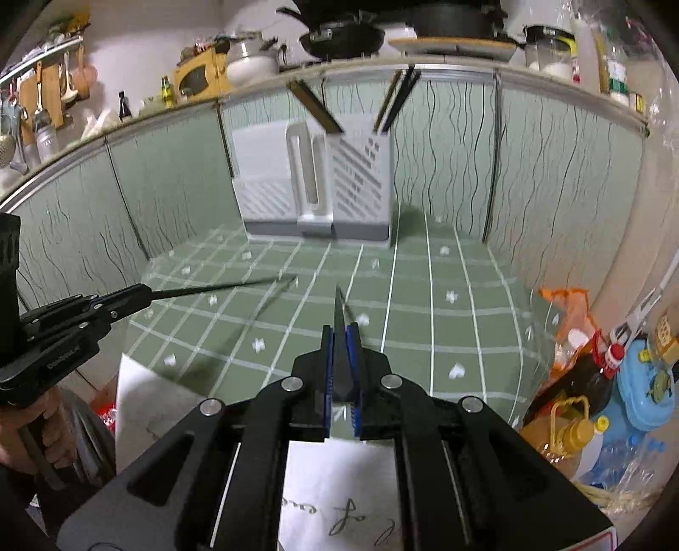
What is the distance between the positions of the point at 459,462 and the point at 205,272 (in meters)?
0.40

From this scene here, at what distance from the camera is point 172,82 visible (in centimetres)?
91.0

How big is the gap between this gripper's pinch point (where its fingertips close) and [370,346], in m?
0.12

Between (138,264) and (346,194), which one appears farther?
(138,264)

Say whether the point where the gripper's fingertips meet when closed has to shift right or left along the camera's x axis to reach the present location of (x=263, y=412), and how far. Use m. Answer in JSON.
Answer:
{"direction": "left", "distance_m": 0.022}

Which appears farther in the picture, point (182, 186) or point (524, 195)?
point (182, 186)

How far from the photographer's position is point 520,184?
0.47 metres

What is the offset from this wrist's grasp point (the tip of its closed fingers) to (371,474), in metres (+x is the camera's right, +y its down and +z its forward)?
(0.023, 0.109, 0.015)

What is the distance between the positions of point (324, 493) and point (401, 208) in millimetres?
460

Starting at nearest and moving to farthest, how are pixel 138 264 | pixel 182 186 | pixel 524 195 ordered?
pixel 524 195, pixel 138 264, pixel 182 186

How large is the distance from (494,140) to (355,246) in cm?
42.9

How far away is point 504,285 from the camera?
274mm

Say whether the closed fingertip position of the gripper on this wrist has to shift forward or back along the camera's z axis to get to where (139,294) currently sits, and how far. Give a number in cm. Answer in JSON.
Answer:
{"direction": "forward", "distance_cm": 2.7}

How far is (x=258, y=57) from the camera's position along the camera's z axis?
606 mm

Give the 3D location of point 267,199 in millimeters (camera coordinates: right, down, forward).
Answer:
(-104, -106, 370)

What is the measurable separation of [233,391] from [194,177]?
827 millimetres

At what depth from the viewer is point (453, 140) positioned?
1.694 feet

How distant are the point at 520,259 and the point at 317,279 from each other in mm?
573

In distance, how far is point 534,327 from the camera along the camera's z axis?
0.764 feet

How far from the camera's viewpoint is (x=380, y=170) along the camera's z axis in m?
0.30

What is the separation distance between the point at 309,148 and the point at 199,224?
28.10 inches

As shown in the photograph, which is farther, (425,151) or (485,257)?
(425,151)

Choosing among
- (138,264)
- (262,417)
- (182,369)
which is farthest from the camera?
(138,264)

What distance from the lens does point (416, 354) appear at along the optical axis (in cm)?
22.6

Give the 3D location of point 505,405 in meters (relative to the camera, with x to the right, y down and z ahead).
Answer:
(0.149, 0.119, 0.172)

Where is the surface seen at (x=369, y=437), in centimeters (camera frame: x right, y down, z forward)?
(1.0, 5.1, 6.7)

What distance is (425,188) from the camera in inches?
24.52
